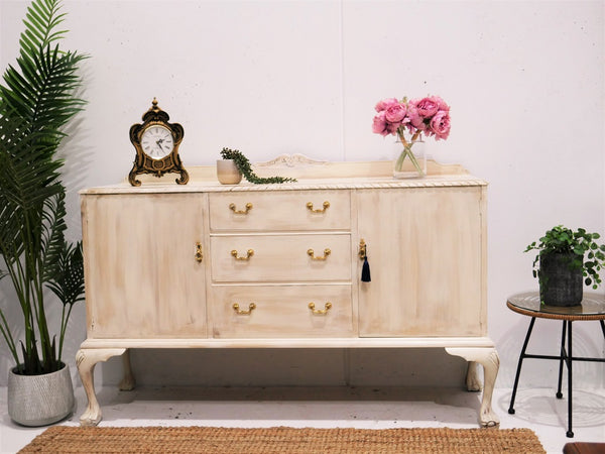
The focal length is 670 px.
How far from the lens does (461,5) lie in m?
3.03

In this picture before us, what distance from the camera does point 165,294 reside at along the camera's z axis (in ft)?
9.04

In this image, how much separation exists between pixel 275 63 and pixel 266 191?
2.45ft

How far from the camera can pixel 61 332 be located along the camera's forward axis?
3.18m

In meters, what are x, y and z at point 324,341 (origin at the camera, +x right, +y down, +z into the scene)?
(0.09, 0.46, 2.72)

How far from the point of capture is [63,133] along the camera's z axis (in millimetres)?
3109

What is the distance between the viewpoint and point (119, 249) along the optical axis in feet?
9.04

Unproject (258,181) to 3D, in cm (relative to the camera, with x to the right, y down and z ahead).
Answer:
(-18, -19, 281)

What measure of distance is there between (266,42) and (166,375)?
1.67 metres

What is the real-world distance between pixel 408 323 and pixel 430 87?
109cm

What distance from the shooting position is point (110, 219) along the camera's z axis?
2.75 metres

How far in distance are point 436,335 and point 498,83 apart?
1.19 meters

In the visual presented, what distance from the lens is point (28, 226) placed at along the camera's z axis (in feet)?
9.27

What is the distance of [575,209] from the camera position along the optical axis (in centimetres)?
308

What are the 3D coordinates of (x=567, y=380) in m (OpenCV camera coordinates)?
(1.24, 0.72, 3.16)

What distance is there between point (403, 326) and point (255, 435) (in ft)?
2.41

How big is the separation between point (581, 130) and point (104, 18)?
88.7 inches

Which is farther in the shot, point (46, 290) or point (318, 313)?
point (46, 290)

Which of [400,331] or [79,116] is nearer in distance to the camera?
[400,331]

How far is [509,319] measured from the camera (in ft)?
10.3
